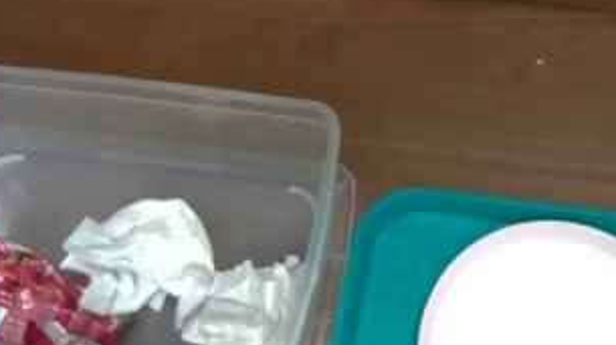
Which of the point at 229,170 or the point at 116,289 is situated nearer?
the point at 116,289

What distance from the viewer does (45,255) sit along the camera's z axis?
20.54 inches

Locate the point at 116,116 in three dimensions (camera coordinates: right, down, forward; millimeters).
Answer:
(-133, -41, 497)

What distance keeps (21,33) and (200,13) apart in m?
0.162

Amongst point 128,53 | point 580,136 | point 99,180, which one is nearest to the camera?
point 580,136

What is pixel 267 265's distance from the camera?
1.615 ft

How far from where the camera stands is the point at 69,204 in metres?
0.539

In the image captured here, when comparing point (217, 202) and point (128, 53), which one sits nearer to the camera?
point (217, 202)

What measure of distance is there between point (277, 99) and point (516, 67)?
9.04 inches

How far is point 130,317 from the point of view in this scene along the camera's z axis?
483mm

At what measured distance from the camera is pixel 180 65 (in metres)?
0.597

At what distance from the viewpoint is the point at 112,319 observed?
46.9 cm

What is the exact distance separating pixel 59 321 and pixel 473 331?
271 millimetres

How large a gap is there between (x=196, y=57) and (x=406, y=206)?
237 millimetres

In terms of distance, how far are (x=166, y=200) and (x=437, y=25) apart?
10.78 inches

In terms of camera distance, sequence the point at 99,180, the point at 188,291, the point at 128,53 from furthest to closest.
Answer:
the point at 128,53, the point at 99,180, the point at 188,291

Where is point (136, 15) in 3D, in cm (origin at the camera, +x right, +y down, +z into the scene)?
(-15.3, -14.4, 63.2)

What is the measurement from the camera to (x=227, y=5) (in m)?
0.620

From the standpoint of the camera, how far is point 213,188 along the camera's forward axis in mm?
528

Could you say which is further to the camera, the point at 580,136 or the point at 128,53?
the point at 128,53

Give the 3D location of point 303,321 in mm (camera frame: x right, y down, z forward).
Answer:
(-1, 89, 400)

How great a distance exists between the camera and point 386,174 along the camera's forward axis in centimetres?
51.6

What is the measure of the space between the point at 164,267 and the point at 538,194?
27.6 centimetres
